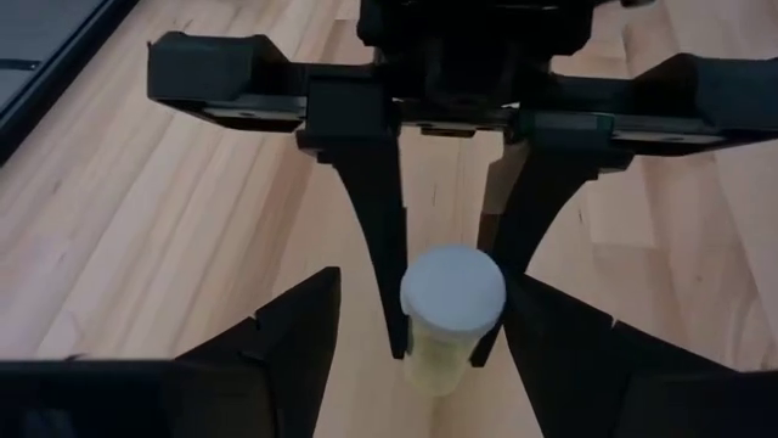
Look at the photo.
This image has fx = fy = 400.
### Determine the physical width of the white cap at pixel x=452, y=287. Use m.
0.03 m

